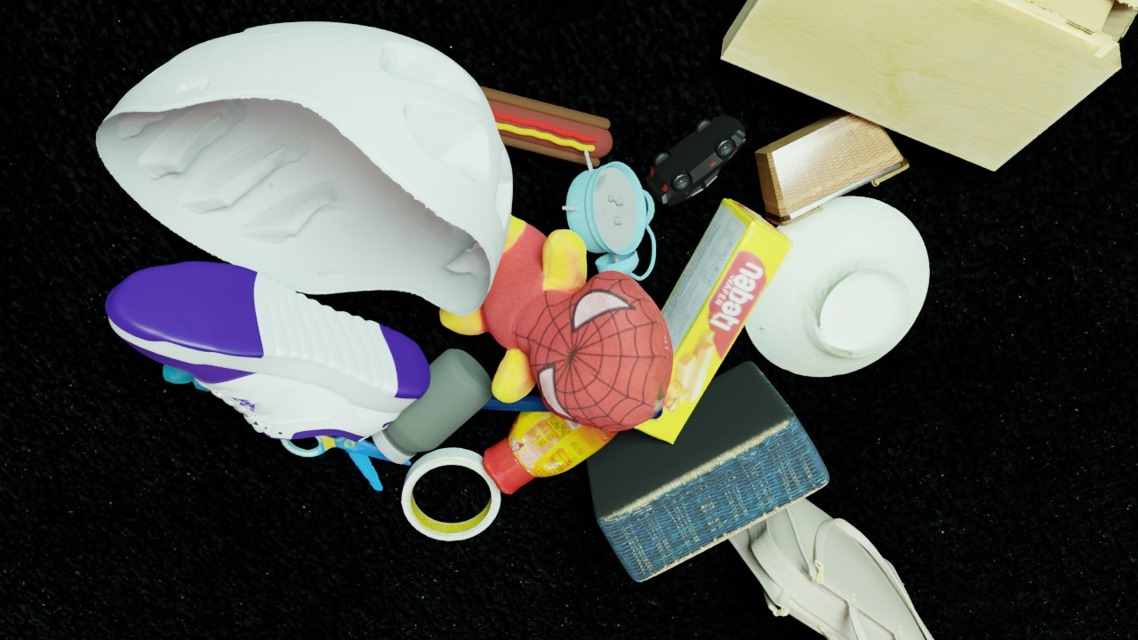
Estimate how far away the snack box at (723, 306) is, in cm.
70.4
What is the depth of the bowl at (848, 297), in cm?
72.2
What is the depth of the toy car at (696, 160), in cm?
68.4
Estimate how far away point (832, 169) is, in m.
0.653
